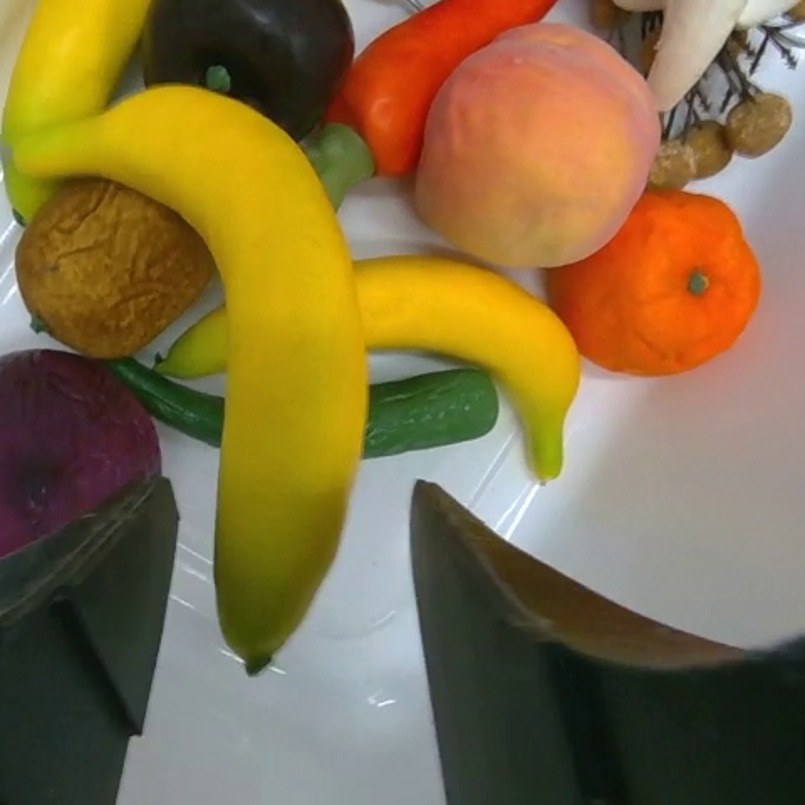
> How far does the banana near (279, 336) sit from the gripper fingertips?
around 3.2cm
